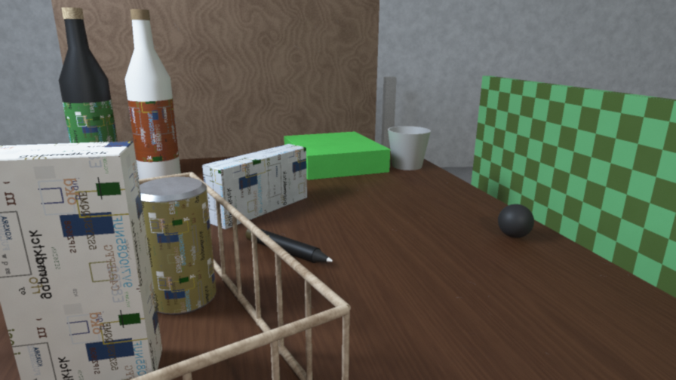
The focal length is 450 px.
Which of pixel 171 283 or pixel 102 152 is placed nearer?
pixel 102 152

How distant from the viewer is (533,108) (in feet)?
3.17

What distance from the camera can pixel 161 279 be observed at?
0.42 metres

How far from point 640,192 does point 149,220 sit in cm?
74.4

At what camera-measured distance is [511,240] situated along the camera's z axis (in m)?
0.60

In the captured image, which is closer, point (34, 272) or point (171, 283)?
point (34, 272)

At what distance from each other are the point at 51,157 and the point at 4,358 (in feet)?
0.69

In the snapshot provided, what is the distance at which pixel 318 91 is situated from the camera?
1.28 metres

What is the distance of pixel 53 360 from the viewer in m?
0.32

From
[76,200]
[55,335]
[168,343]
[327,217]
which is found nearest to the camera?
[76,200]

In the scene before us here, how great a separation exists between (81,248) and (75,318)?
0.06m

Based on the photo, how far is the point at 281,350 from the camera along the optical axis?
375 millimetres

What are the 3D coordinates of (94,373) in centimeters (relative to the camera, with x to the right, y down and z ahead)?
(-18.0, 13.6, 33.2)

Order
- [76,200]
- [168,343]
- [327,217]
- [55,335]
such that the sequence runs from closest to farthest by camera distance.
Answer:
[76,200] → [55,335] → [168,343] → [327,217]

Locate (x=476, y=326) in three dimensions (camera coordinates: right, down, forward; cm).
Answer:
(13.0, 12.7, 42.0)

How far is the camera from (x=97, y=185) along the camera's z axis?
0.956ft

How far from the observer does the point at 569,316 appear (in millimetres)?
436

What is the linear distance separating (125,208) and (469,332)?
1.010 feet

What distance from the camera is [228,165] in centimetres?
62.2

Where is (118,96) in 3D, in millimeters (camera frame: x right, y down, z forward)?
(-561, -240, 1146)

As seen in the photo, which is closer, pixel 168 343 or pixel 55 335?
pixel 55 335

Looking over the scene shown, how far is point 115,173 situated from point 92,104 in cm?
56.2

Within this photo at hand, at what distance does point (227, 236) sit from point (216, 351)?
1.273 feet
